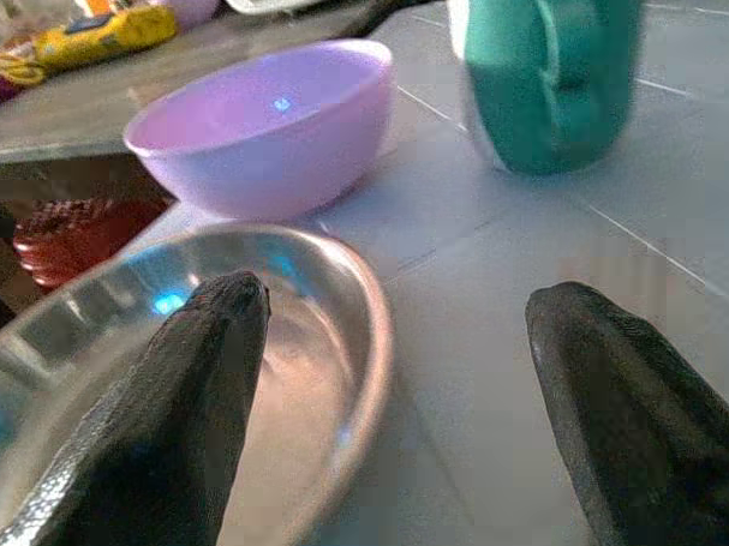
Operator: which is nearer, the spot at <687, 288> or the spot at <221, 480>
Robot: the spot at <221, 480>
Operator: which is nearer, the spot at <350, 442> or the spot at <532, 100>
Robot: the spot at <350, 442>
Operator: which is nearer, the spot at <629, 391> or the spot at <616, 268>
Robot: the spot at <629, 391>
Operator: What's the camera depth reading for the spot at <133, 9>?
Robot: 81.9 cm
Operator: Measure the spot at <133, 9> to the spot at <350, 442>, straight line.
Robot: 94.4 cm
